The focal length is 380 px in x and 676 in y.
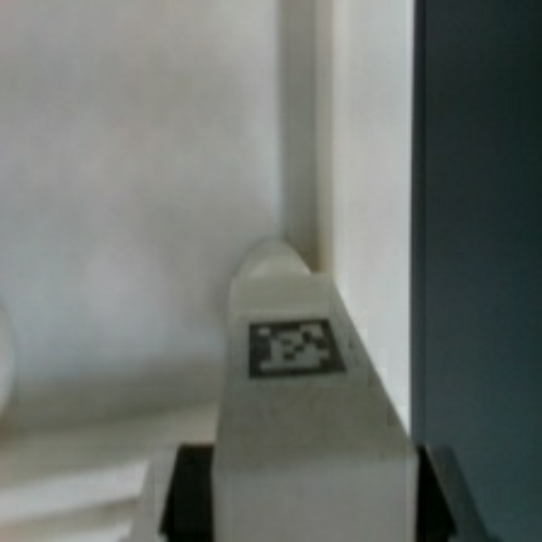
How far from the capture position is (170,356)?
0.482ft

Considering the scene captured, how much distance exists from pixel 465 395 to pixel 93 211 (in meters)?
0.16

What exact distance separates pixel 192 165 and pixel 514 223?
132mm

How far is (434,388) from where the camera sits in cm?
16.2

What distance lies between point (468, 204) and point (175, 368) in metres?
0.12

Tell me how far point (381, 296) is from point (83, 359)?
0.358ft

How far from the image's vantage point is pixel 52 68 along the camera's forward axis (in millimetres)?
134

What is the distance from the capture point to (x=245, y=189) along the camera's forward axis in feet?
0.47

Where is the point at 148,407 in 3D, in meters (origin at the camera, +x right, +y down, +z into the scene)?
(-0.049, 0.031, 0.148)

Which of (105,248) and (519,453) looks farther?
(519,453)

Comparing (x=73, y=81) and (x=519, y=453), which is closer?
(x=73, y=81)

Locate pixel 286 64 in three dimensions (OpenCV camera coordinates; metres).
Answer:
(0.004, -0.042, 0.142)

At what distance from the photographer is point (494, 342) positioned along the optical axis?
0.16m

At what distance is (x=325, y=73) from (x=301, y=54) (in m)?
0.01

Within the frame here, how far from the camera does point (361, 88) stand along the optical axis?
0.12 meters

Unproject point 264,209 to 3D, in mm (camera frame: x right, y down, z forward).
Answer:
(-4, -12, 146)

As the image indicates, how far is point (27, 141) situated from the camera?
0.14 meters

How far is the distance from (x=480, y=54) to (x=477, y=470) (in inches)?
3.91

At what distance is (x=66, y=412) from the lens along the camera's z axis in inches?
5.69

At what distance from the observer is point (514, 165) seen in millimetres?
158
